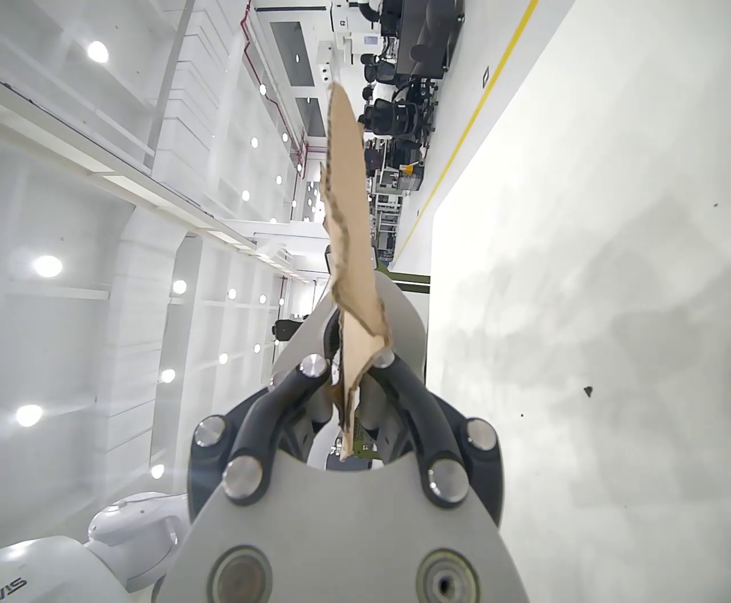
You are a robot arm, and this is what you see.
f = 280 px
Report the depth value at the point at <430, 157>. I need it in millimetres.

2803

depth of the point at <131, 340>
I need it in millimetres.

3736

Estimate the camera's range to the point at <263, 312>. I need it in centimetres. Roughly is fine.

654

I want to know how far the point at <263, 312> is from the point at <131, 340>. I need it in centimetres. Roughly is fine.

297

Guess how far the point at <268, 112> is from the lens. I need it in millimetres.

5519

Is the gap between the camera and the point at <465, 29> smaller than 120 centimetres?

No.

